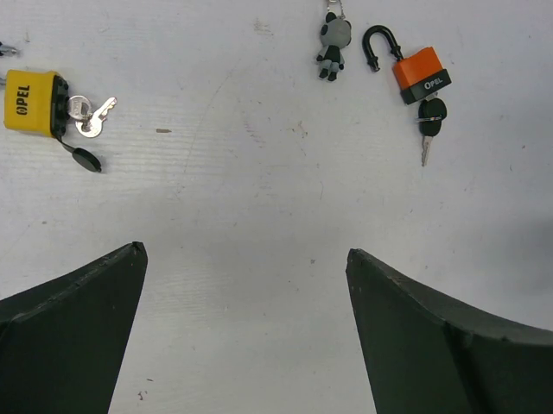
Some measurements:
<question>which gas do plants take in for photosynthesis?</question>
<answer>Carbon dioxide</answer>
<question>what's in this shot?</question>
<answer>A scuffed pale tabletop with two padlocks, their keys and a small animal-shaped charm near the top, plus two dark gripper fingers coming in from the bottom.</answer>
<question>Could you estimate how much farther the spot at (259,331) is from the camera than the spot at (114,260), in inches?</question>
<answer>Roughly 9 inches</answer>
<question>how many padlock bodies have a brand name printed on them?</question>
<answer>Two</answer>
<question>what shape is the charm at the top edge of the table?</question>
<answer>It's shaped like a little standing bear or panda figure.</answer>
